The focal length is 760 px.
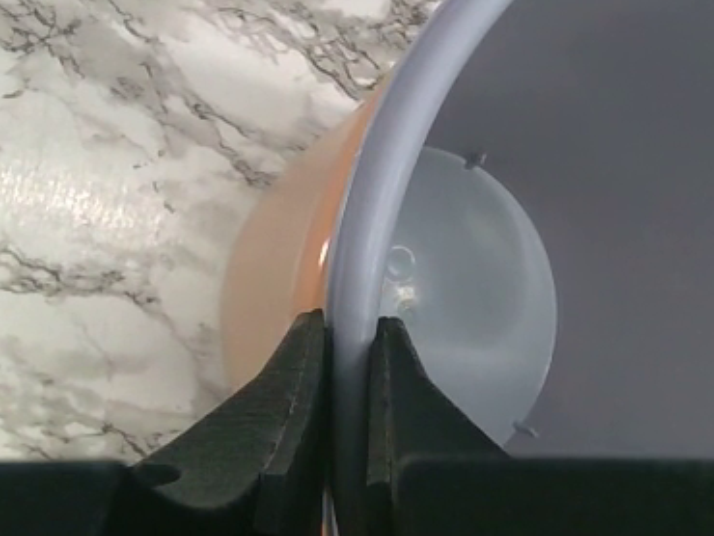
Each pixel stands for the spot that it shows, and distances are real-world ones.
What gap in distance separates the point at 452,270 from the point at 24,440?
0.24m

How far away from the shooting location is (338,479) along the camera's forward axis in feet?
0.40

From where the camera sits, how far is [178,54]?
0.40 metres

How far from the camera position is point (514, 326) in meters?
0.27

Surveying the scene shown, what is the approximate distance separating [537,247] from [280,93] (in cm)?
20.0

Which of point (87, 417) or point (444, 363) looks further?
point (87, 417)

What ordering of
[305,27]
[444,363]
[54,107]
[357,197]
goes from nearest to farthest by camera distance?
1. [357,197]
2. [444,363]
3. [54,107]
4. [305,27]

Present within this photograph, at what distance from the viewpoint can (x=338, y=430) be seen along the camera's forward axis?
0.12 m

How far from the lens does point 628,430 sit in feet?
0.84

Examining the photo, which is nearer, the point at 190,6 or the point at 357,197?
the point at 357,197

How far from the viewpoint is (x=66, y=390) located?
14.84 inches

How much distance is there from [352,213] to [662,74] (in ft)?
0.44

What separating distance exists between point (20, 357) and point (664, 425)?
0.29 m

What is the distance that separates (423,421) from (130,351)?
1.048ft

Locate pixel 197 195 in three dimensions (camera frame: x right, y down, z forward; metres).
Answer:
(-0.083, -0.038, 0.398)

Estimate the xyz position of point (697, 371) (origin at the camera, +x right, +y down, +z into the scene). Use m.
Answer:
(0.114, 0.034, 0.248)

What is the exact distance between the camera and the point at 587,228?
0.850 ft

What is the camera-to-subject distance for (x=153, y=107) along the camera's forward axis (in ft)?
1.28

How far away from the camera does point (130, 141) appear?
0.39m

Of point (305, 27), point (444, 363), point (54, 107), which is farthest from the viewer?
point (305, 27)

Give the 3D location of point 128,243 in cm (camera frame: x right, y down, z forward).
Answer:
(-11.5, -1.2, 38.7)

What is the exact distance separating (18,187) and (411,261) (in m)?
0.22

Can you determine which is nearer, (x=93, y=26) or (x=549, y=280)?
(x=549, y=280)
